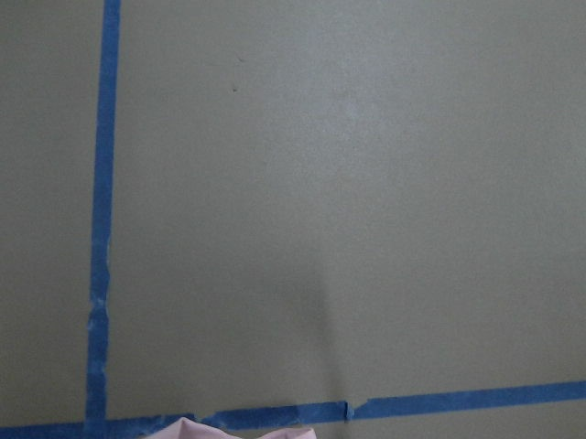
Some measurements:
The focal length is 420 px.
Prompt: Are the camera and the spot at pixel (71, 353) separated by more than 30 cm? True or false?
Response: False

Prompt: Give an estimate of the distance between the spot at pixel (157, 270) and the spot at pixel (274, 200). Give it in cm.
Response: About 7.4 cm

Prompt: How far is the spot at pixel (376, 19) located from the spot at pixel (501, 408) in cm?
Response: About 25.0 cm

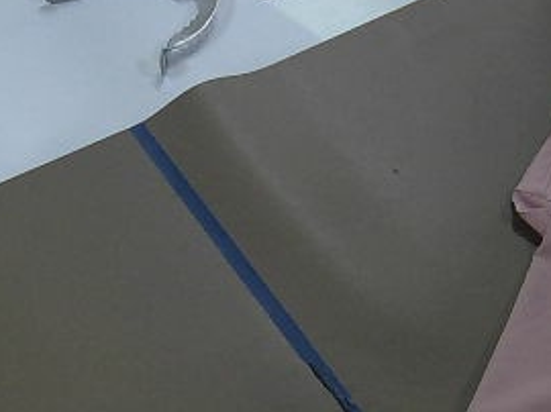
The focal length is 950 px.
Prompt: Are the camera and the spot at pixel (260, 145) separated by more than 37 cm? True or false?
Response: True

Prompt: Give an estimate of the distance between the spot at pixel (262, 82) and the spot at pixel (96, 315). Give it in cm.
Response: About 20.4 cm

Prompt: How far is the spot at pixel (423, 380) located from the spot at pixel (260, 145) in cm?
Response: About 18.5 cm

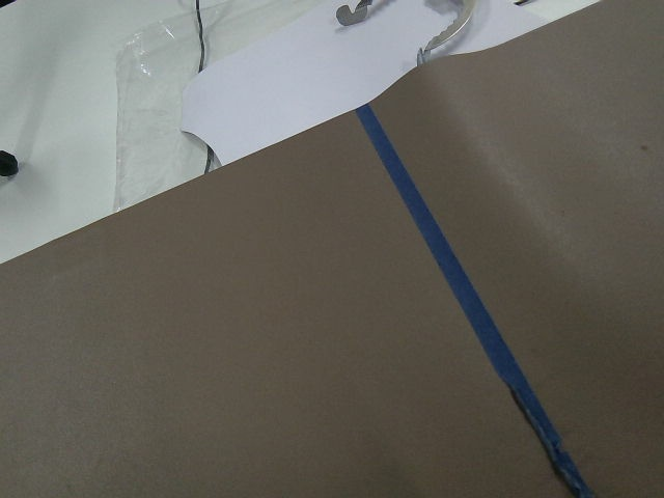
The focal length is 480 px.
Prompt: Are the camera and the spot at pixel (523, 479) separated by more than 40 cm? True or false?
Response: False

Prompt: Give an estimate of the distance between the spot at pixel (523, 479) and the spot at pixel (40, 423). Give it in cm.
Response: About 24.9 cm

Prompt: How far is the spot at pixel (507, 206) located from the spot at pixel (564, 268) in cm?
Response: About 4.4 cm

